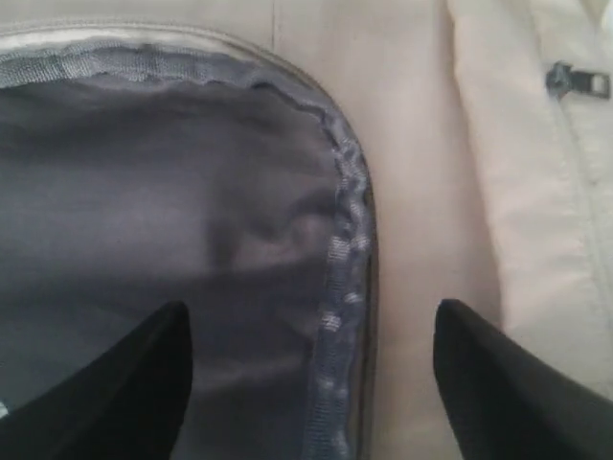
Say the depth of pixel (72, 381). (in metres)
0.081 m from the camera.
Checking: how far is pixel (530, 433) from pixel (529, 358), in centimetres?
It comes to 1.8 cm.
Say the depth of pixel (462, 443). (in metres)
Close to 0.103 m.
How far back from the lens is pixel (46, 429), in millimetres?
Somewhere near 66 mm.
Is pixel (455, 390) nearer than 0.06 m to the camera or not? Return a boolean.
false
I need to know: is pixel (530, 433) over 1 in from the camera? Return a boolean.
true
